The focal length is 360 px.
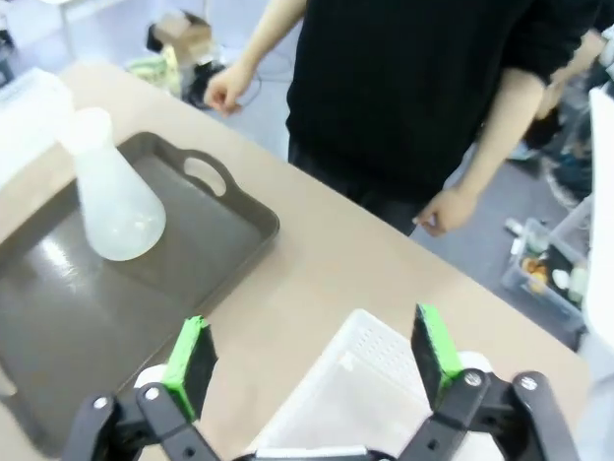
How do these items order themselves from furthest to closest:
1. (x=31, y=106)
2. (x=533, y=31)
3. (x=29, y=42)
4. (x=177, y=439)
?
1. (x=29, y=42)
2. (x=31, y=106)
3. (x=533, y=31)
4. (x=177, y=439)

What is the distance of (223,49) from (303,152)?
7.085 ft

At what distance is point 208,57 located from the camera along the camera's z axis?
1.976 m

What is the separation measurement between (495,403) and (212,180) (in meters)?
0.445

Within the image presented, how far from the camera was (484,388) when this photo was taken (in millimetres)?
90

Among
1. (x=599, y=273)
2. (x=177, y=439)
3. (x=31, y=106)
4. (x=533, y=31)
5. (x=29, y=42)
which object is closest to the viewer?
(x=177, y=439)

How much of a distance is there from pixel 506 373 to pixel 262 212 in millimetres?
360

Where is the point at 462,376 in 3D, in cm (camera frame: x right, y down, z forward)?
(4.8, 4.4, 9.6)

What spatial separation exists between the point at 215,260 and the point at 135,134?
0.246 metres

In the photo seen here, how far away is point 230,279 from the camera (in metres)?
0.376

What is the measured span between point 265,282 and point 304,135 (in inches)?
12.52

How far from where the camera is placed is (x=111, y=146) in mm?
301

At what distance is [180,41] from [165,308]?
1893mm

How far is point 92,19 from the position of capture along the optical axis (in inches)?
108.42

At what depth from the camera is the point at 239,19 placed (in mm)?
2726

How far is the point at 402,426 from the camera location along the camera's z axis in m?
0.321

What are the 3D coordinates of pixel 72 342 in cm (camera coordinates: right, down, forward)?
(-26.6, 12.5, 33.0)

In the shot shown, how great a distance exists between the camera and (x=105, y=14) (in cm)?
282.4

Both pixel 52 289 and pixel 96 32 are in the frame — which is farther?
pixel 96 32

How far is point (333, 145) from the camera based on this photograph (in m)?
0.589

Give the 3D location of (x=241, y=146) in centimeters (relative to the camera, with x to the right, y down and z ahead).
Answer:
(-9.9, -12.8, 52.8)

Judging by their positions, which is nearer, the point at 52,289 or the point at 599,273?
the point at 52,289

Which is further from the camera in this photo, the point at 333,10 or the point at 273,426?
the point at 333,10
